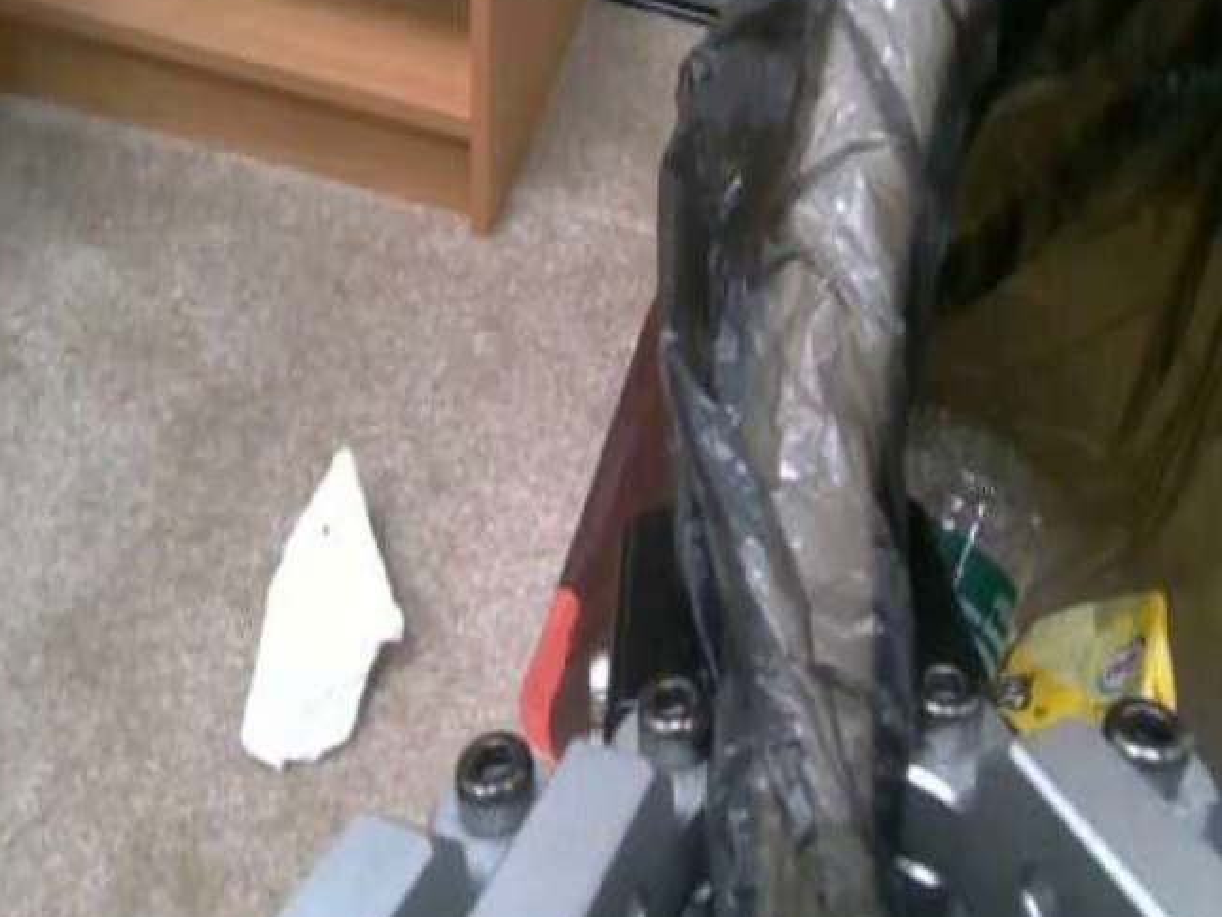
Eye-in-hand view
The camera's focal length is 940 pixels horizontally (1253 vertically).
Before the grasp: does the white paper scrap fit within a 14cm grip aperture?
Yes
